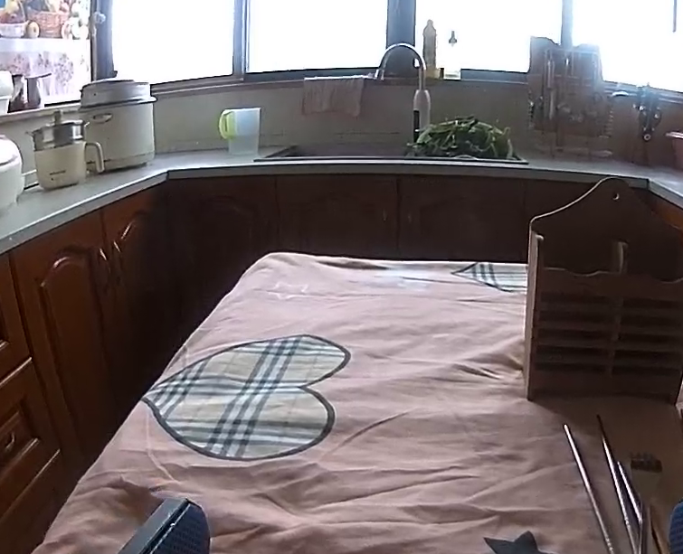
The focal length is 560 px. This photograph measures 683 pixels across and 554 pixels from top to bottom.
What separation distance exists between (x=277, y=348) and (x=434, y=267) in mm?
319

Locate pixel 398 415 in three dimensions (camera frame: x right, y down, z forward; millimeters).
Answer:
(43, 106, 420)

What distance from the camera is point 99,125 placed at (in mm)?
1615

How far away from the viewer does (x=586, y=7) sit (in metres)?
1.915

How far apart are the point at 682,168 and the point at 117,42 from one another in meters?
2.411

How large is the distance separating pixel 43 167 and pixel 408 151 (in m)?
1.119

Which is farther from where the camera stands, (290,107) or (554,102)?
(290,107)

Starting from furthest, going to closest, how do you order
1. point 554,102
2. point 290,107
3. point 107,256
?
point 290,107 > point 554,102 > point 107,256

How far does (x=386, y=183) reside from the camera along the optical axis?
5.010ft

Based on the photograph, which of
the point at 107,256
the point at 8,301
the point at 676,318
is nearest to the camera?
the point at 676,318

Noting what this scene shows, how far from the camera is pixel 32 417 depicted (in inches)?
41.00

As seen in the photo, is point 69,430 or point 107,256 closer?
point 69,430

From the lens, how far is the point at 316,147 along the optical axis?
6.499 feet

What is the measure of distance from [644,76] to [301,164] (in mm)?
1452

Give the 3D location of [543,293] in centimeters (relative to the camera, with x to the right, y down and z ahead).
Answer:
(15.6, 1.1, 41.4)

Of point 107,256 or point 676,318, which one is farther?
point 107,256

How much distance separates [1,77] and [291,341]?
161.8cm

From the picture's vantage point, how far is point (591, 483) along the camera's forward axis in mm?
326

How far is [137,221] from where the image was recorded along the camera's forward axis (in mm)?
1490

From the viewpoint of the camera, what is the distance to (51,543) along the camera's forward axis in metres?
0.292

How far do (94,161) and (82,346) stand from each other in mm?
631

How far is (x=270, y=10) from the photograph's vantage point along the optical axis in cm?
215.2

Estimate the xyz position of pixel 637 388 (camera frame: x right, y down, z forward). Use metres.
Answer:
(0.250, 0.092, 0.421)
